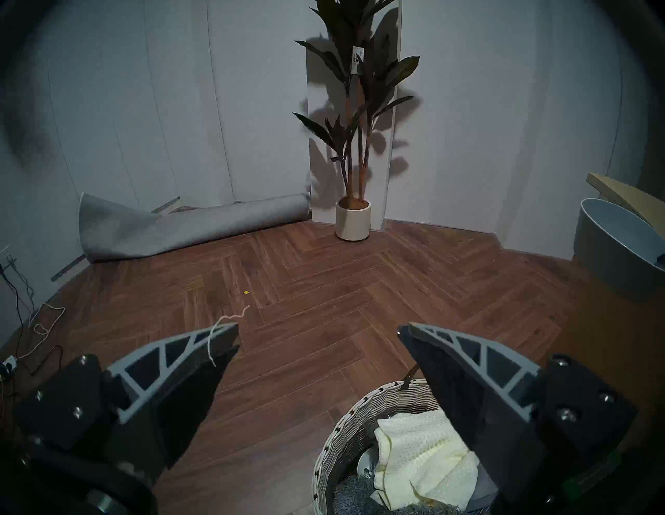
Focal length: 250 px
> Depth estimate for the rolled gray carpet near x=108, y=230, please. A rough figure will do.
137 centimetres
